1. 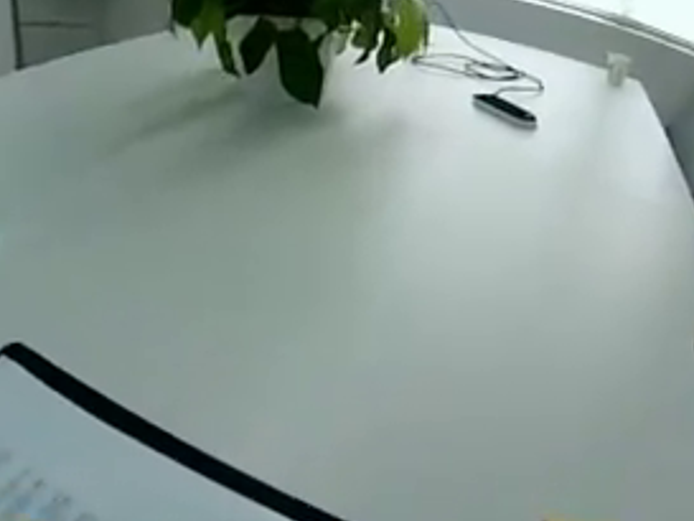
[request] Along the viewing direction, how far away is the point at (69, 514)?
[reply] Approximately 195 mm.
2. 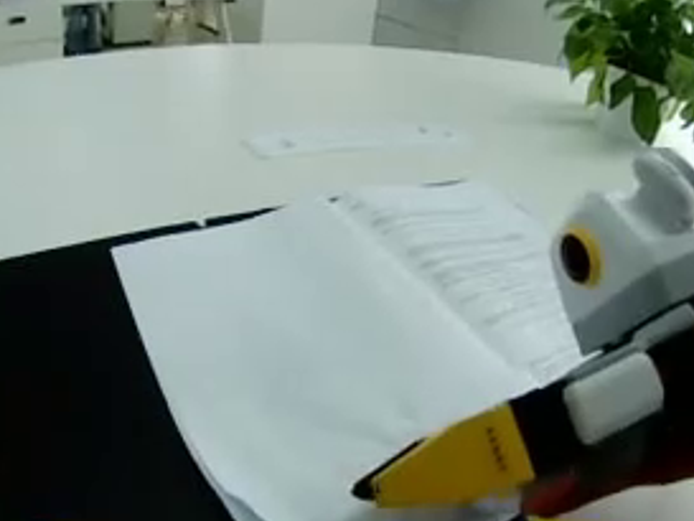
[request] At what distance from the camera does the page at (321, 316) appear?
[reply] Approximately 332 mm.
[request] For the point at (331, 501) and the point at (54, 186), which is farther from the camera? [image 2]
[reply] The point at (54, 186).
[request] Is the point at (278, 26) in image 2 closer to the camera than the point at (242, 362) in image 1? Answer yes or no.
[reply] No.
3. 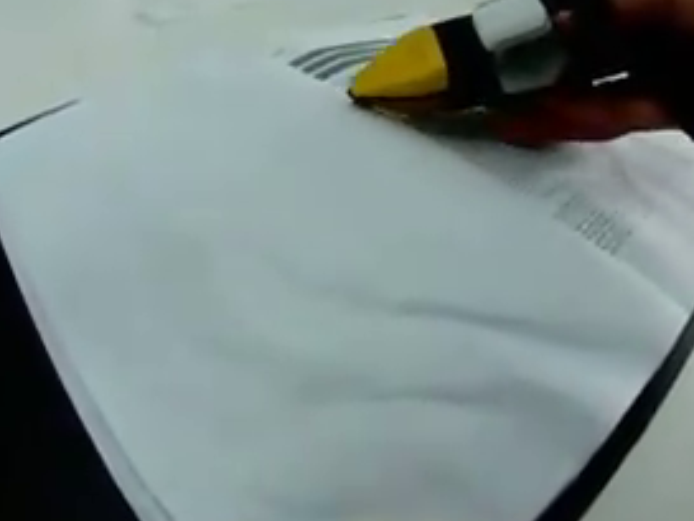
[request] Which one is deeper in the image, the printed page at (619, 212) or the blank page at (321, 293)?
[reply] The printed page.
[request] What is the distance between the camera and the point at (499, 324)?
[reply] Approximately 172 mm.
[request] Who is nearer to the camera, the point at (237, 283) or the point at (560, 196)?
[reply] The point at (237, 283).
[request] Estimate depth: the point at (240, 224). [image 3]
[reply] Approximately 201 mm.
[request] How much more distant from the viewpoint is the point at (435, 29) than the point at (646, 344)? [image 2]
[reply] Approximately 3120 mm.
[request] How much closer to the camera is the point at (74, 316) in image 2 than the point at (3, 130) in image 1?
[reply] 292 mm.
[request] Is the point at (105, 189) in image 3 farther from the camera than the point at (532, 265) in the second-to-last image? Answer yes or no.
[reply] No.
